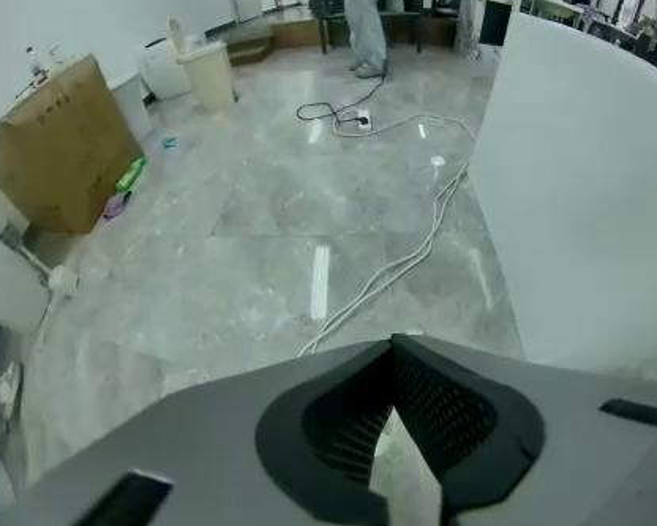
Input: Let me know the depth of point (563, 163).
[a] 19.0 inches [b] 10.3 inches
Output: [b]
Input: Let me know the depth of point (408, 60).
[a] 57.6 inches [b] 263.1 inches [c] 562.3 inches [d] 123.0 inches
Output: [a]
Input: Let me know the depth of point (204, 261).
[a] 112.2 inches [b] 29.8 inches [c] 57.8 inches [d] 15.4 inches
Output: [b]
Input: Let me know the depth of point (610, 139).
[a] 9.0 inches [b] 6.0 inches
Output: [b]
